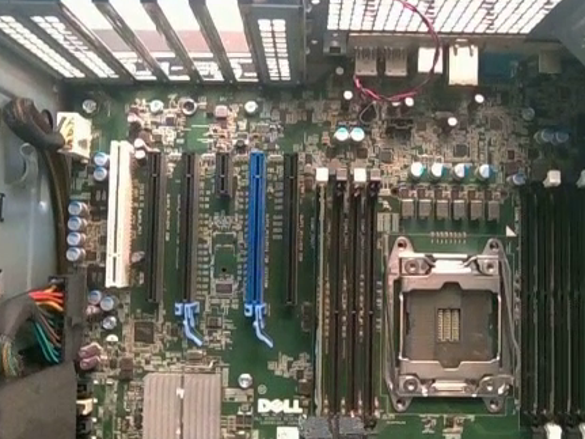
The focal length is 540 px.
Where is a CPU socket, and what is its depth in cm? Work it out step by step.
Pixel: (448, 329)
Opposite edges: (450, 254), (450, 397)
Size in the image = 397 - 254 = 143 px
Real size ~ 8.5 cm
Distance = focal length * real size / size in the image = 540 * 8.5 / 143 = 32.1 cm
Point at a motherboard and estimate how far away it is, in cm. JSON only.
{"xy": [310, 256], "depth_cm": 32.6}
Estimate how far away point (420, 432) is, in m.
0.320
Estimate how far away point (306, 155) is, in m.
0.330
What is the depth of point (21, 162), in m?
0.285
